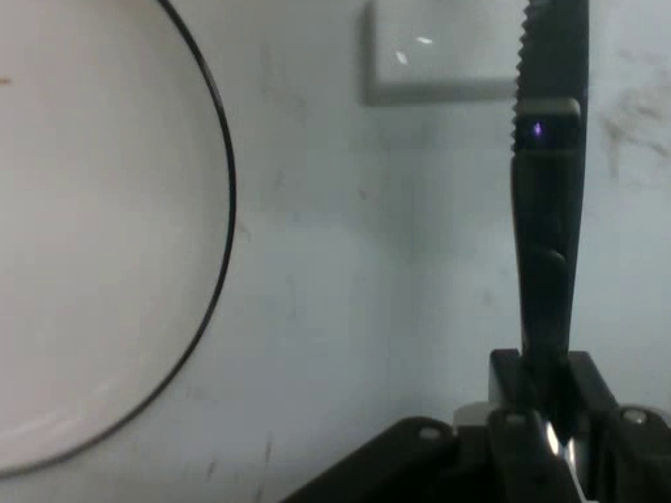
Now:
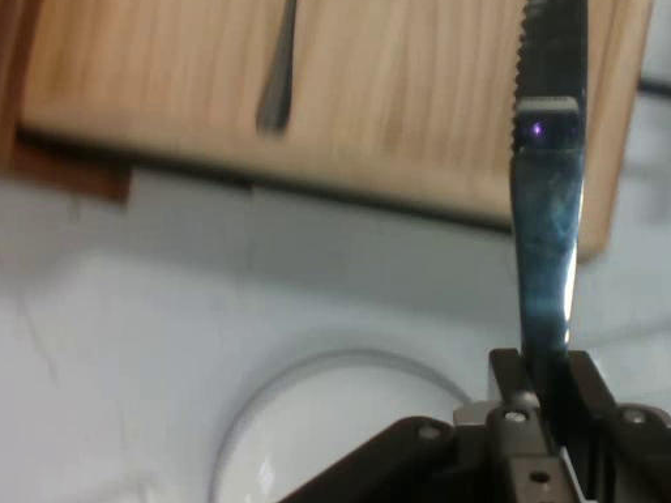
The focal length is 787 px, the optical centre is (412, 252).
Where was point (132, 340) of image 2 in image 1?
out of view
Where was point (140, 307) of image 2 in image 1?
out of view
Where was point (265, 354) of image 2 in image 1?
out of view
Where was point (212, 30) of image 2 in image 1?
out of view
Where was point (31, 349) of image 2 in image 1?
out of view
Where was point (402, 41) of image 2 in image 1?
out of view
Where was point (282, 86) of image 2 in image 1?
out of view
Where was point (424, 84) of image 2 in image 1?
out of view
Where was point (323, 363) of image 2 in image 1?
out of view
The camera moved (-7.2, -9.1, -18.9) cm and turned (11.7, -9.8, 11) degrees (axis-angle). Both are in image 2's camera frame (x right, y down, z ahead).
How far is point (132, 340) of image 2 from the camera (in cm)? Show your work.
Match in image 1: out of view, so can't triangulate
Depth ≈ 50.6 cm
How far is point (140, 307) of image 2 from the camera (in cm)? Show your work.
Match in image 1: out of view, so can't triangulate
Depth ≈ 50.8 cm
